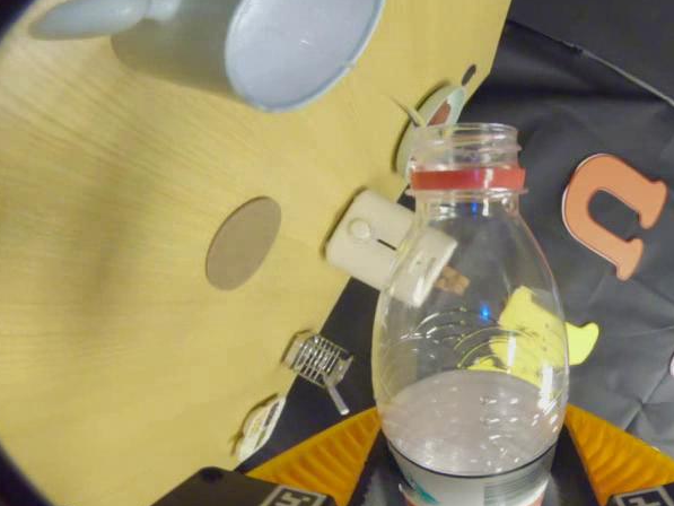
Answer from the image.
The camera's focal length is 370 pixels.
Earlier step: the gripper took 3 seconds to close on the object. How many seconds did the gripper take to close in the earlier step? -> The gripper took 3 seconds to close.
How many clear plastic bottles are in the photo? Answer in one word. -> One
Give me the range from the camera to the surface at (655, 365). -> About 71.2 cm.
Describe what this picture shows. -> A gripper with orange fingers is at a clear plastic bottle, with a wooden surface holding a mug, a toy toaster and other small items on one side and a dark cloth with an orange letter and a yellow shape on the other.
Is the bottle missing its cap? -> Yes, it has no cap.
